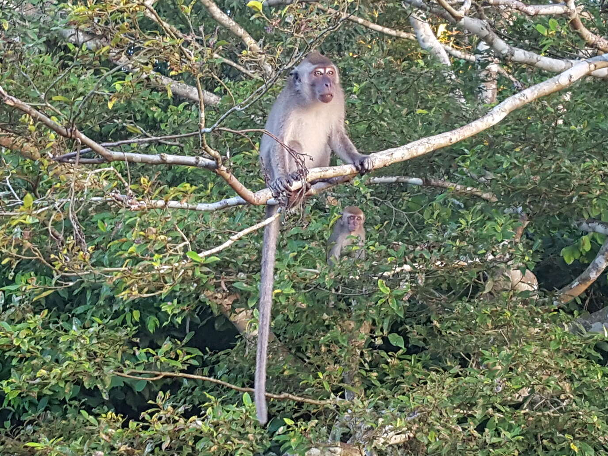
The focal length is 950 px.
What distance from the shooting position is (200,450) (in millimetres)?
4384

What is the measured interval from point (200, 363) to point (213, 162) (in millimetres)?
3625

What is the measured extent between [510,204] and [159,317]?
2.65 meters

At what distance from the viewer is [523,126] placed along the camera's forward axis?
563cm

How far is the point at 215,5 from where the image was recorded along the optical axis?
311 inches

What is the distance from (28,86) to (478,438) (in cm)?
332

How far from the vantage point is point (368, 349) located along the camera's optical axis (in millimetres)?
5281

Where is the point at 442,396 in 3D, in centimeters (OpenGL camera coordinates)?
(64, -78, -436)

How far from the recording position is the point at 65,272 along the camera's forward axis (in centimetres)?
391

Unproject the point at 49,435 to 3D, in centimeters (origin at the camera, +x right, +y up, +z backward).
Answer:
(-140, -115, -533)

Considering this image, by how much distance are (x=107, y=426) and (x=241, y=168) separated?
209 cm

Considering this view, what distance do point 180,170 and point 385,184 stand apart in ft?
4.81

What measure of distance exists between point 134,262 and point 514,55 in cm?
249

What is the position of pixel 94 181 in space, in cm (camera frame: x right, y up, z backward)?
(-77, 17, -353)

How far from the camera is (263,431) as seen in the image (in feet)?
15.0

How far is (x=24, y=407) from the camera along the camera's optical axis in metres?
6.64

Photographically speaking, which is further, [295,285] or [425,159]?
[425,159]

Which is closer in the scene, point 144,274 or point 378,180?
point 144,274

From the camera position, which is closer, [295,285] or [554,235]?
[295,285]

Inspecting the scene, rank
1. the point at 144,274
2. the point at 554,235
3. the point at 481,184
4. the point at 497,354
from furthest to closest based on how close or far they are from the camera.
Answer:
the point at 554,235
the point at 481,184
the point at 497,354
the point at 144,274

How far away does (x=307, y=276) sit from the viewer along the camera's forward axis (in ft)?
16.1

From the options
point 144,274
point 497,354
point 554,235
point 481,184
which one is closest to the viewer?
point 144,274

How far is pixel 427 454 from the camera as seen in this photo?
4.52 m
